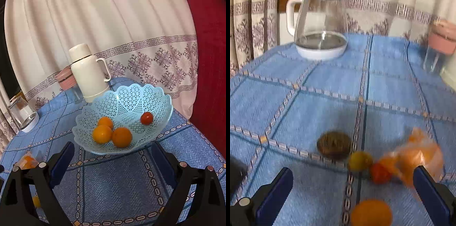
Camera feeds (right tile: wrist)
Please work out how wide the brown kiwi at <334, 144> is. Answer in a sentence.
That'd be about 43 millimetres.
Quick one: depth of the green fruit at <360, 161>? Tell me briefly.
Estimated at 178 millimetres.
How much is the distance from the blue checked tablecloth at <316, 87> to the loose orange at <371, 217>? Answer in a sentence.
It comes to 240 millimetres.
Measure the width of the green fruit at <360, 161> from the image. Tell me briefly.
About 29 millimetres across.
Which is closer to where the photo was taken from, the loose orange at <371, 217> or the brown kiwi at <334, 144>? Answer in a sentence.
The loose orange sits closer.
